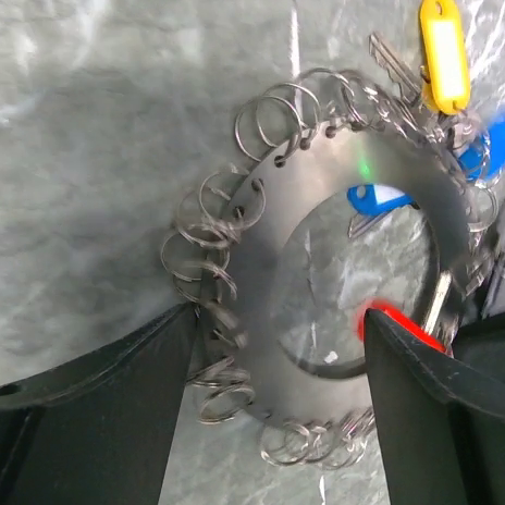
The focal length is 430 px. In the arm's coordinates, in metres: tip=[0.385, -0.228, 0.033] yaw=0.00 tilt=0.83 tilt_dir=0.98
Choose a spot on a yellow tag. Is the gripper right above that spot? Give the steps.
Yellow tag: at (440, 15)
Spot straight below the gripper: (255, 301)
Gap right in the picture ≈ 0.079 m
Gap up in the picture ≈ 0.111 m
Picture right, in the arm's axes = (cos(yaw), sin(yaw)) = (cos(0.00), sin(0.00)) = (1.000, 0.000)
Picture up, in the arm's axes = (-sin(yaw), cos(yaw)) = (0.000, 1.000)
Move = gap right × picture right + gap up × picture up = 0.079 × (1.000, 0.000) + 0.111 × (0.000, 1.000) = (0.079, 0.111) m
New position = tip + move = (0.385, -0.228) + (0.079, 0.111) = (0.464, -0.117) m
Length of the move = √(0.079² + 0.111²) = 0.136 m
Lined up (within 0.02 m)? 0.136 ≥ 0.02, so no
